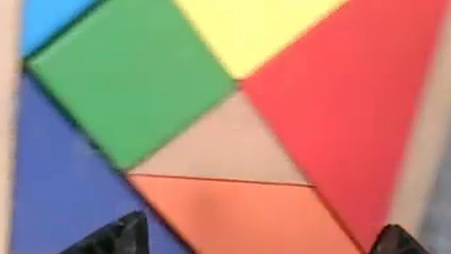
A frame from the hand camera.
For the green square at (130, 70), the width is 0.040 m.
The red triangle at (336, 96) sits 0.175 m from the camera.
